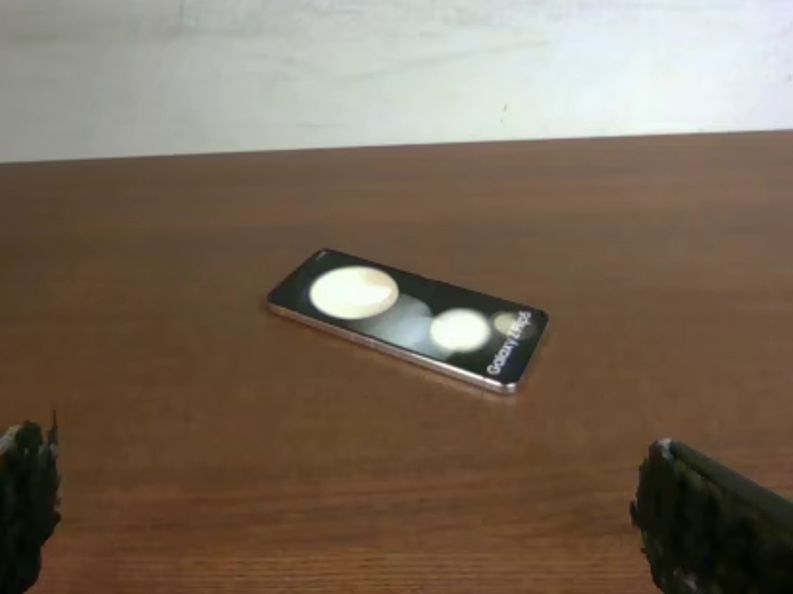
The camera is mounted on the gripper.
How far must the end effector move forward until its tips are level with the phone @ (466, 333)? Answer: 9.2 in.
left or right of the jaws: the phone @ (466, 333) Answer: Right.
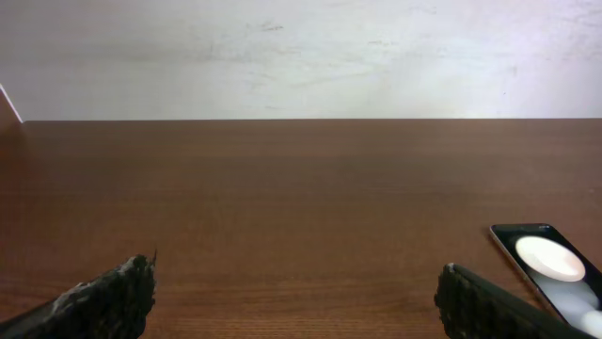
How far must the end effector move forward until its tips are level with the phone? Answer: 5.7 in.
left or right of the jaws: the phone Answer: Right.
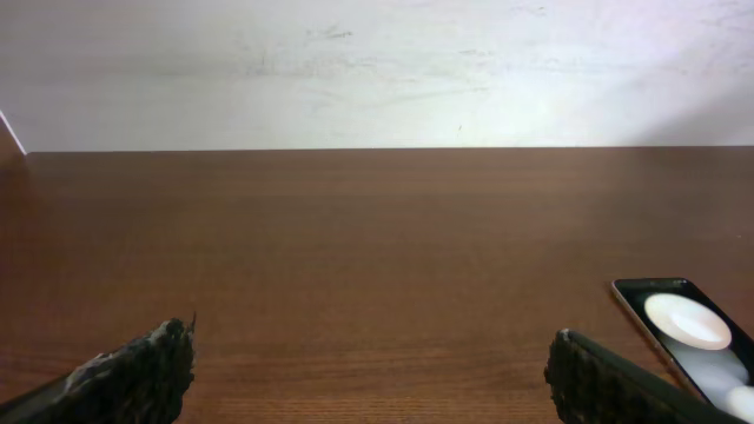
How far must the end effector move forward until its tips are level with the phone? Answer: 5.9 in.
left or right of the jaws: the phone Answer: Right.
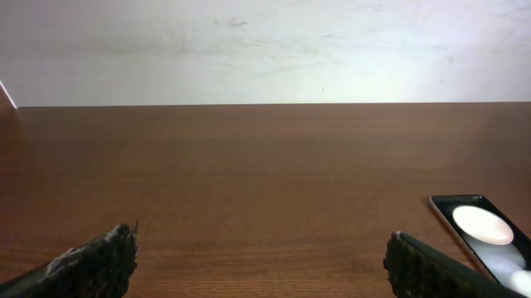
How far must the end effector move forward until its tips are level with the phone? Answer: 6.1 in.
left or right of the jaws: the phone Answer: Right.
